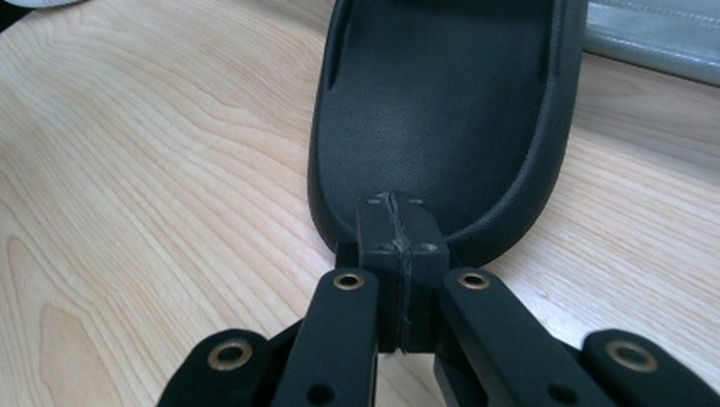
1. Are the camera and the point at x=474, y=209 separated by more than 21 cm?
Nope
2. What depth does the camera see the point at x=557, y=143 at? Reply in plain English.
Somewhere near 9.3 cm.
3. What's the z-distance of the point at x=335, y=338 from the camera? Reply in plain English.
The camera is 5.7 cm from the point at x=335, y=338.
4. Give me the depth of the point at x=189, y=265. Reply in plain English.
15.7 cm from the camera.
